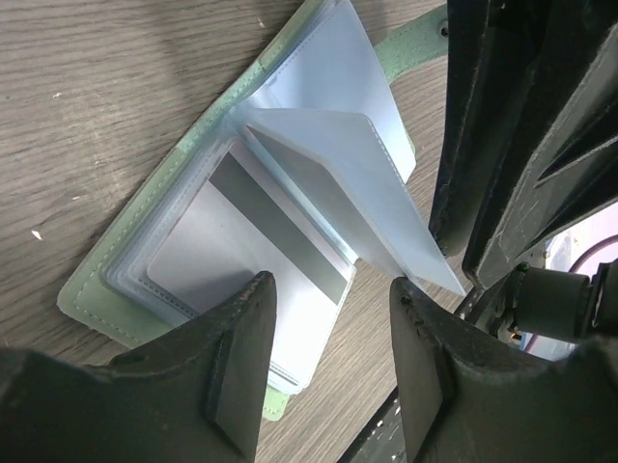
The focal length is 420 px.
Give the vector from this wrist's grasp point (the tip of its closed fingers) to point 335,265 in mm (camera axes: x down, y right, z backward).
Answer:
(-4, 4, -34)

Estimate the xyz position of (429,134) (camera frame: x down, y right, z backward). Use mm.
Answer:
(-61, 75, -256)

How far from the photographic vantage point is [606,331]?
30.4 centimetres

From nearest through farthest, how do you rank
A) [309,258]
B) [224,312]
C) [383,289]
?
1. [224,312]
2. [309,258]
3. [383,289]

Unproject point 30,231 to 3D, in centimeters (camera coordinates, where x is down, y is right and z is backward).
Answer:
(0.0, -7.2, -11.3)

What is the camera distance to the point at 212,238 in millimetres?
136

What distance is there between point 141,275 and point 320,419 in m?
0.13

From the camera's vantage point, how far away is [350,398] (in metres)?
0.23

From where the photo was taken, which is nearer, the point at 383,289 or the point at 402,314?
the point at 402,314

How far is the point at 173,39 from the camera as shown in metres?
0.13

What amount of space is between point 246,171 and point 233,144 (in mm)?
10

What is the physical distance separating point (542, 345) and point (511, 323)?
0.08 metres

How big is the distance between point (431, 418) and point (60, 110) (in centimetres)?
11.8

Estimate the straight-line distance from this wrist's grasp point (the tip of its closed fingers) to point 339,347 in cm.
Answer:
7.7

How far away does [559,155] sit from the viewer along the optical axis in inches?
4.53

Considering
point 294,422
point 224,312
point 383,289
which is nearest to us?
point 224,312

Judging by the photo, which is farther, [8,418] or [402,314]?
[402,314]

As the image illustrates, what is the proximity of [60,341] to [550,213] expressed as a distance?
15.0cm

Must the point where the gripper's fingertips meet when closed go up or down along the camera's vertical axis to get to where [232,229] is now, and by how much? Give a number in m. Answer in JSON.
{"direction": "up", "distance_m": 0.020}

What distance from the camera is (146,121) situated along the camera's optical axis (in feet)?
0.43

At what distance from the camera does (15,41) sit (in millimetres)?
106

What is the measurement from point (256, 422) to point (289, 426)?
0.09m

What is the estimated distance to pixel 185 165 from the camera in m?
0.14

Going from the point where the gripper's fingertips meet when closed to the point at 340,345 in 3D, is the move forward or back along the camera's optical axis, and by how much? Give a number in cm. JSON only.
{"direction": "forward", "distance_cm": 6.4}

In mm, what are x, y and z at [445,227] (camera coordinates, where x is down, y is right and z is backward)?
(-1, 46, -137)

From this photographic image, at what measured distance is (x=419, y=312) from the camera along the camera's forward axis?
0.10 metres

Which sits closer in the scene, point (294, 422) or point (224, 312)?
point (224, 312)
